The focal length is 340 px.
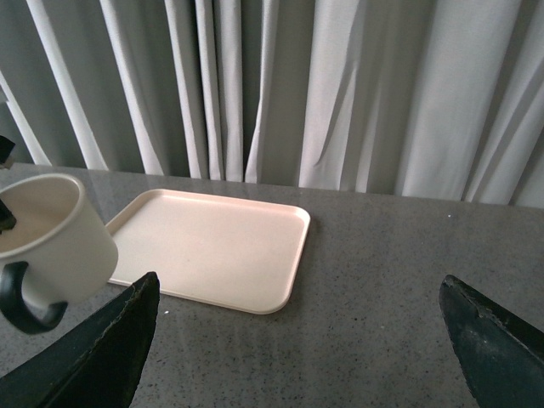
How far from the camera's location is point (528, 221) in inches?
21.51

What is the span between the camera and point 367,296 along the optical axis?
411 mm

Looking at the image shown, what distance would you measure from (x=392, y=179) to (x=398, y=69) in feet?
0.654

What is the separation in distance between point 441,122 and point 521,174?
0.164 m

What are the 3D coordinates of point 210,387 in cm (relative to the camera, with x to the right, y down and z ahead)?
(-5.8, 16.9, 31.6)

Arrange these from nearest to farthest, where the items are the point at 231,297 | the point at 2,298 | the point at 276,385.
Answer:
the point at 2,298 → the point at 276,385 → the point at 231,297

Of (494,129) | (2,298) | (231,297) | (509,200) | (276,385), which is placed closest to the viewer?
(2,298)

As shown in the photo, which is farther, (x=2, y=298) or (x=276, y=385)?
(x=276, y=385)

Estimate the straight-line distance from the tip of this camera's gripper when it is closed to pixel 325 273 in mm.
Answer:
357

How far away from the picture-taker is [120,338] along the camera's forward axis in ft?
0.250

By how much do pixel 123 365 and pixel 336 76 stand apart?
1.633ft

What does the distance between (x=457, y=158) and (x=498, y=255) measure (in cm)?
16.3

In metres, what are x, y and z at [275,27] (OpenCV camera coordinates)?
(0.005, -0.267, 0.497)

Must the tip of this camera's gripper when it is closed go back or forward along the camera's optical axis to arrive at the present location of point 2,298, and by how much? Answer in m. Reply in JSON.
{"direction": "forward", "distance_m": 0.120}

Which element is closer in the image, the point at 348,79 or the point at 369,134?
the point at 348,79

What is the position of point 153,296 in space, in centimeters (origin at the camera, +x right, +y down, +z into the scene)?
(-3.3, 2.5, 9.4)

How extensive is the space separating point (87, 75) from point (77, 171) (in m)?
0.206

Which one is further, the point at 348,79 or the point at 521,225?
the point at 521,225

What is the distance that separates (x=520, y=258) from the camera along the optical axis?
467 mm

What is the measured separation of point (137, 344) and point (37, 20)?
26.61 inches

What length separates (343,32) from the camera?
463 millimetres

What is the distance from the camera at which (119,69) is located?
579 millimetres

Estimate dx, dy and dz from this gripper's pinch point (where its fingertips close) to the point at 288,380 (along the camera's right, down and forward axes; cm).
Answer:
(0.8, 14.2, 22.1)

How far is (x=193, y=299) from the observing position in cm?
40.3

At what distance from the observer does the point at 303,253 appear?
481 mm

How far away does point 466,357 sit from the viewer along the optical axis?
0.087 metres

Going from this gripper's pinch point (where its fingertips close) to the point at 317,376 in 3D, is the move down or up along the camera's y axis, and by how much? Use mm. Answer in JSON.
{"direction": "down", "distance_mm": 140}
